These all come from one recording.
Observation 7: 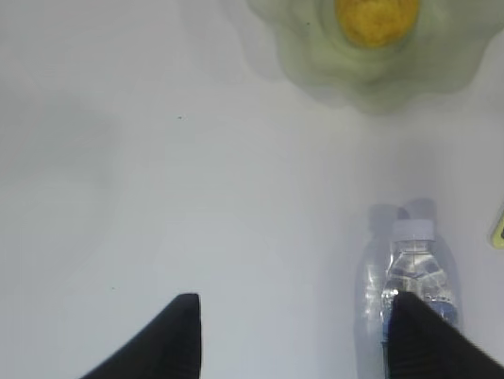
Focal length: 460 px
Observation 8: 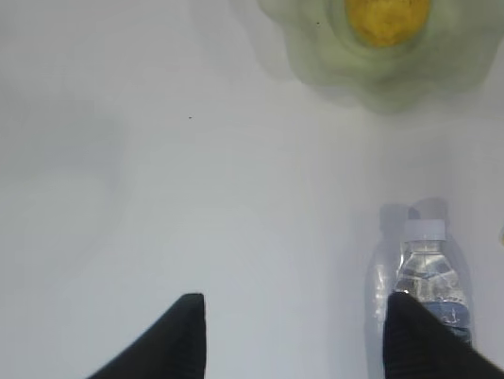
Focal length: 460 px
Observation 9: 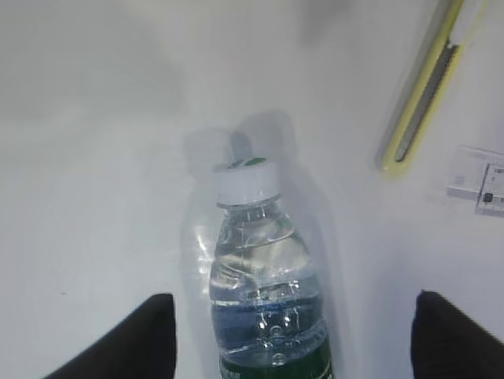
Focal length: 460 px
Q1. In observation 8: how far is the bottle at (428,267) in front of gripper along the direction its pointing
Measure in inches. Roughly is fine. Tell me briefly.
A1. Something like 9 inches.

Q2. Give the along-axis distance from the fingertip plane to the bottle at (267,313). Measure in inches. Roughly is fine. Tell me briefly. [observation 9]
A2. That'd be 4 inches.

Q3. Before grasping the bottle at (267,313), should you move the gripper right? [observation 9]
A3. No

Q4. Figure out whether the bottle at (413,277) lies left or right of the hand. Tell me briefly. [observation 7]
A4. The answer is right.

